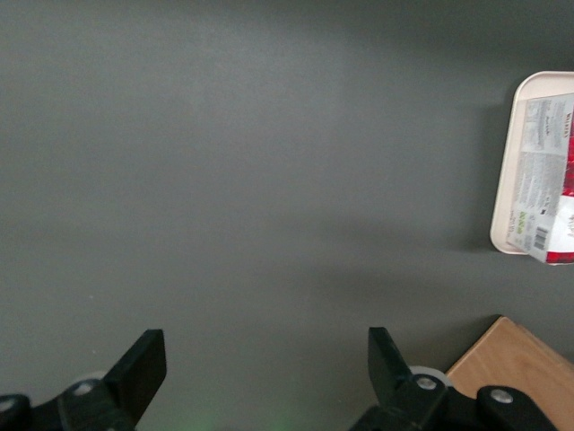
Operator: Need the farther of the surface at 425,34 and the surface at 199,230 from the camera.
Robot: It would be the surface at 199,230.
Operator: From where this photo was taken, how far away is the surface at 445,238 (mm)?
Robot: 550 mm.
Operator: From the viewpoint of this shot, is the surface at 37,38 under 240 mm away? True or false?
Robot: false
